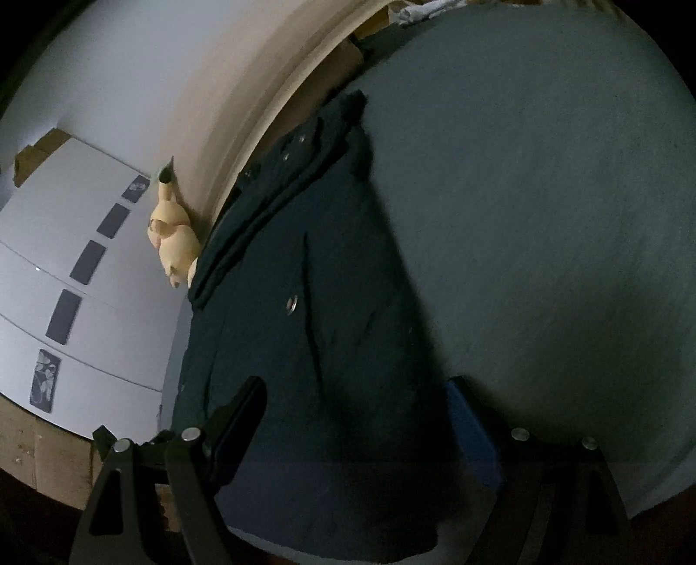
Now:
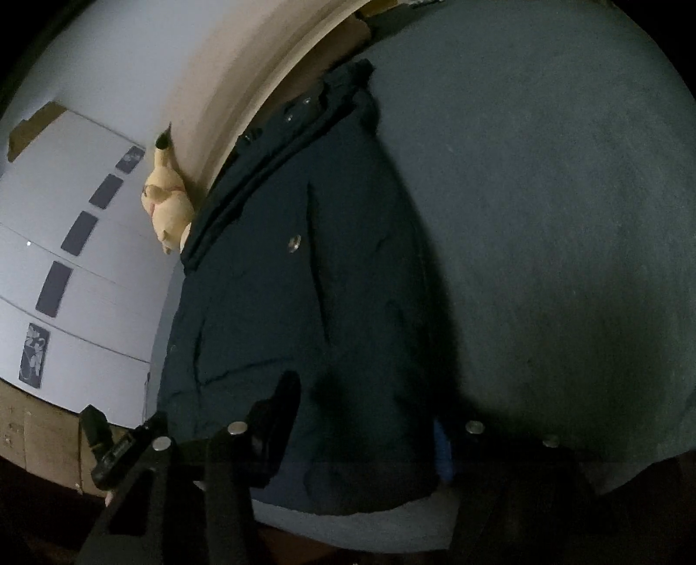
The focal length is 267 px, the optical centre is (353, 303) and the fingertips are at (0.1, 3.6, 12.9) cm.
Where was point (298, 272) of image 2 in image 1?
[295, 337]
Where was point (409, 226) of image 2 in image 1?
[400, 293]
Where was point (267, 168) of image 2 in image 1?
[266, 212]
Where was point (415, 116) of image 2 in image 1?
[406, 155]
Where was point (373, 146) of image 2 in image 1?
[365, 196]
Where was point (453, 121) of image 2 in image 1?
[445, 160]
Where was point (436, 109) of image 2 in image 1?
[428, 147]
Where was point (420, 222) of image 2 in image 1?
[409, 281]
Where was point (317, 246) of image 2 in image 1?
[313, 307]
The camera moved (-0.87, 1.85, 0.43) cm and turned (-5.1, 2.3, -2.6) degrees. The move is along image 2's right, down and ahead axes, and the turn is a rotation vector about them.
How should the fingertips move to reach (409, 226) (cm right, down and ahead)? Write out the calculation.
In image 1: (400, 293)
Lens distortion: too large to triangulate
Estimated depth ≈ 14.1 cm
Right of the camera ≈ 3.1 cm
Down from the camera ≈ -4.2 cm
From the fingertips = (right, down, depth) − fingertips = (3.1, -4.2, 14.1) − (0.1, 3.6, 12.9) = (3.0, -7.8, 1.2) cm
Would closing now pinch that exact spot? no
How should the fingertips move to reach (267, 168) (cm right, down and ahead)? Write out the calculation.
In image 1: (266, 212)
Lens distortion: too large to triangulate
Estimated depth ≈ 27.7 cm
Right of the camera ≈ -10.2 cm
Down from the camera ≈ -16.1 cm
From the fingertips = (right, down, depth) − fingertips = (-10.2, -16.1, 27.7) − (0.1, 3.6, 12.9) = (-10.3, -19.7, 14.8) cm
Would closing now pinch that exact spot? no
